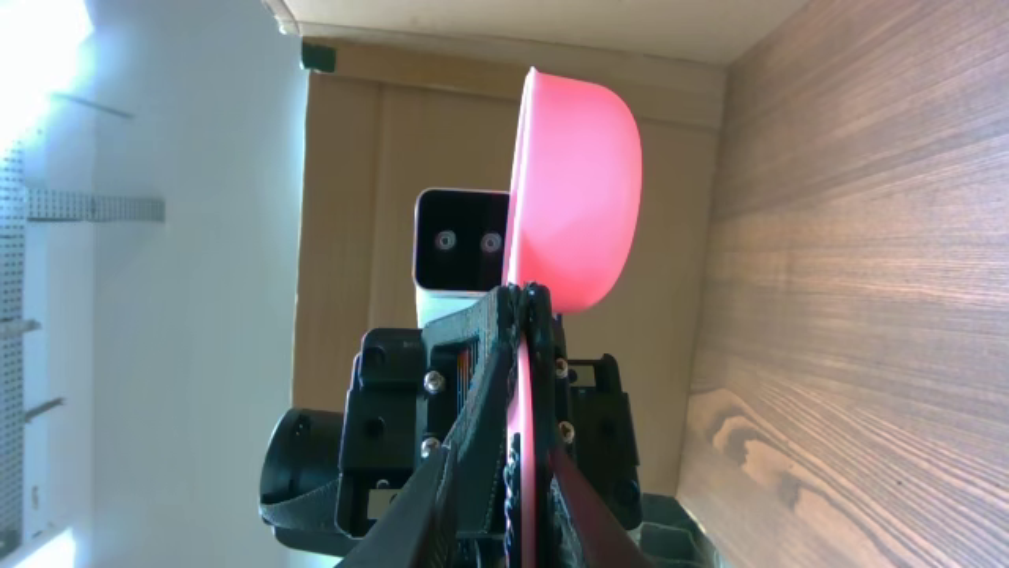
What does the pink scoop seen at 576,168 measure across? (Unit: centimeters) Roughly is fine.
3
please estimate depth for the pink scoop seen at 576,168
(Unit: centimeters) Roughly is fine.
13
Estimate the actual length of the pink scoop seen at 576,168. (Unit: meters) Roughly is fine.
0.06
